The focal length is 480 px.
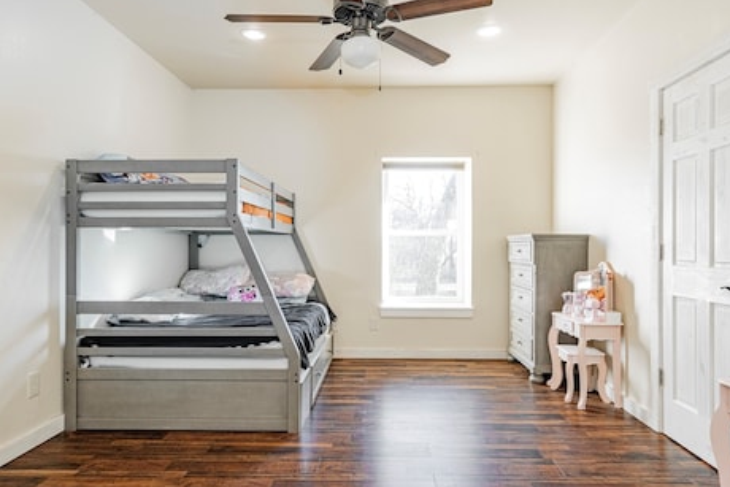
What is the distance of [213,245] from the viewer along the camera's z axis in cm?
460

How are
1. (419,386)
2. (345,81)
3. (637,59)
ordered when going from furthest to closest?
(345,81) > (419,386) > (637,59)

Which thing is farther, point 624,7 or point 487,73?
point 487,73

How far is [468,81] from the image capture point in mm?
4393

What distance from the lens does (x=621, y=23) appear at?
319 cm

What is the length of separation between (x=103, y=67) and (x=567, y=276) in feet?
12.0

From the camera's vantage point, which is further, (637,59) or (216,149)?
(216,149)

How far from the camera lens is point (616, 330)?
3128 millimetres

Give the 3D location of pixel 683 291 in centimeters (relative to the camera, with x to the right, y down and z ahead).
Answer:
(170, 25, 256)

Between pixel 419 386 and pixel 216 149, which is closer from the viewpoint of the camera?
pixel 419 386

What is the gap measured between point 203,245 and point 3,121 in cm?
233

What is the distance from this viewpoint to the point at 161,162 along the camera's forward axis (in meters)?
2.78

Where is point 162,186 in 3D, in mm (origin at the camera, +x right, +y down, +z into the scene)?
(-1120, -316, 2673)

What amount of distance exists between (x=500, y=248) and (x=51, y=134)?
11.9 feet

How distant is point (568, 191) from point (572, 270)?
0.79 metres

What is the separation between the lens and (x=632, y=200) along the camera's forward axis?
10.2 feet

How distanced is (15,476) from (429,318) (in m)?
3.23

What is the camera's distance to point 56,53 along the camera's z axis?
8.99 feet

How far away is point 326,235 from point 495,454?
264cm

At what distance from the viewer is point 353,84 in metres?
4.48

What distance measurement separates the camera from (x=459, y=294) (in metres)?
4.75

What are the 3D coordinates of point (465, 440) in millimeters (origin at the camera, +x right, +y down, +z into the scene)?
(555, 1083, 2639)

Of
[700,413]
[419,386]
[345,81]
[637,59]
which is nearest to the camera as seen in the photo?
[700,413]
